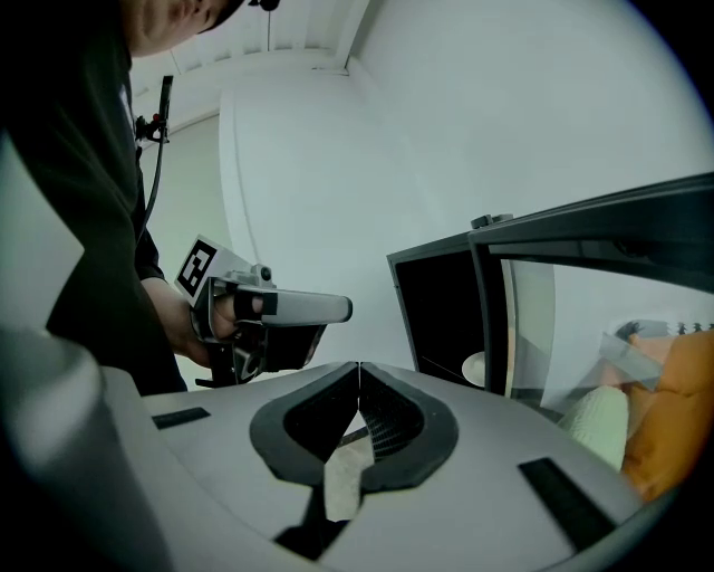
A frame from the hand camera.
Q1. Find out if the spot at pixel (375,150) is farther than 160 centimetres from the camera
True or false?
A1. False

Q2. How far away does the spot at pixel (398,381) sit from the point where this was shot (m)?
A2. 0.079 metres

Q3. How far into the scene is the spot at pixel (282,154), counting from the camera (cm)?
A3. 75.5 centimetres

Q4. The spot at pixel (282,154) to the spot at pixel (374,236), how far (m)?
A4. 0.692 metres

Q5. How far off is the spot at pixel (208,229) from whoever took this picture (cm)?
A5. 69.1 centimetres

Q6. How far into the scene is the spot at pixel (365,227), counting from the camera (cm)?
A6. 87.9 centimetres

